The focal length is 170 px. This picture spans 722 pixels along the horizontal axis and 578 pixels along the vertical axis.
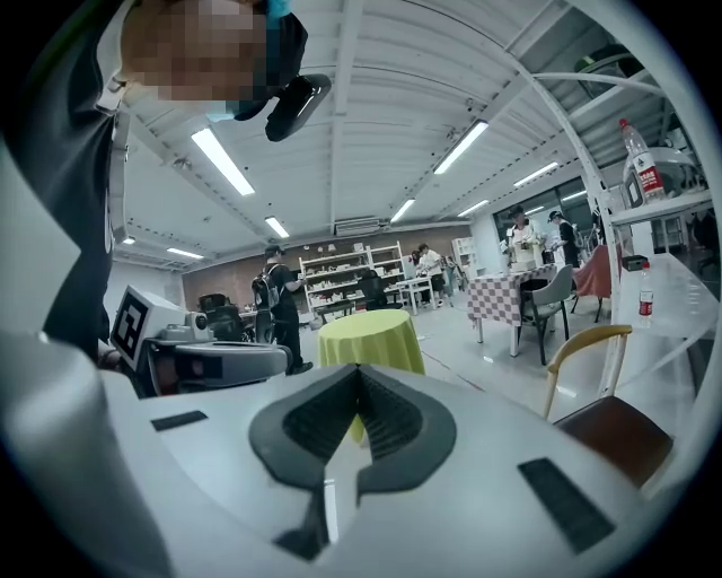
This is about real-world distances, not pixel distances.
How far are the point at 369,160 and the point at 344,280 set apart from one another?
10.699ft

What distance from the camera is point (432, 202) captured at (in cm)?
449.9

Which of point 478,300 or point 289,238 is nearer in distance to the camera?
point 478,300

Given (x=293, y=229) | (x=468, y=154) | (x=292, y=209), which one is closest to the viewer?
(x=468, y=154)

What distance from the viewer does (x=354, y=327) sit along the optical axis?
3.348 feet

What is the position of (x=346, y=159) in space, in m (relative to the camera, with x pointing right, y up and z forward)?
(-0.198, 1.957, 2.375)

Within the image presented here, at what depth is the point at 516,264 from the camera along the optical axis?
4.198ft

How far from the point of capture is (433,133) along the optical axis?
193.9 cm

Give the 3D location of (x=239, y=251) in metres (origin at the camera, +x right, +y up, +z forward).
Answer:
(-3.792, 0.979, 4.706)

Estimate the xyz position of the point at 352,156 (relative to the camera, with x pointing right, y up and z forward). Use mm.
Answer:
(-106, 1974, 2315)

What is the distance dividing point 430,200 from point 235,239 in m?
5.611

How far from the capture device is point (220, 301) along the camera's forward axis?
148.8 centimetres

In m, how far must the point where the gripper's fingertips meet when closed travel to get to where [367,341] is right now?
0.762

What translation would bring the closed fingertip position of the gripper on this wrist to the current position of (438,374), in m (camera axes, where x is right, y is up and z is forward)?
(0.749, -0.814, 1.294)

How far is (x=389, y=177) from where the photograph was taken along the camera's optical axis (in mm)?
3081

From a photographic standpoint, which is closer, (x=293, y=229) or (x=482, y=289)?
(x=482, y=289)

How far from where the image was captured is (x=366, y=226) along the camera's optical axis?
481.1 cm

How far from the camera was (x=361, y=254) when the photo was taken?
16.405ft

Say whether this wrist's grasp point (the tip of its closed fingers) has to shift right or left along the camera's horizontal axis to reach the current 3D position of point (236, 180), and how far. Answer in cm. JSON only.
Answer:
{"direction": "left", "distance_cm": 149.3}

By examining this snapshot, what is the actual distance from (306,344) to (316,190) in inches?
120.05

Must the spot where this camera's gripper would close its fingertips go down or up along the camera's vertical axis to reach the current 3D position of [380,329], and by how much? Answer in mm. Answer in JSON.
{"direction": "down", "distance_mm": 200}

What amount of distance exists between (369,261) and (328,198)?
218.8cm

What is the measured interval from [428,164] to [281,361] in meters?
3.720

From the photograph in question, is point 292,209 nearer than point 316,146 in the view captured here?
No

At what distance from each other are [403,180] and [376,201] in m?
0.961

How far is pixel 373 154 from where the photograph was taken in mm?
2330

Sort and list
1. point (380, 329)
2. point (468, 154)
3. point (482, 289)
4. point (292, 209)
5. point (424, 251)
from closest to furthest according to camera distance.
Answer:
point (380, 329)
point (482, 289)
point (468, 154)
point (292, 209)
point (424, 251)
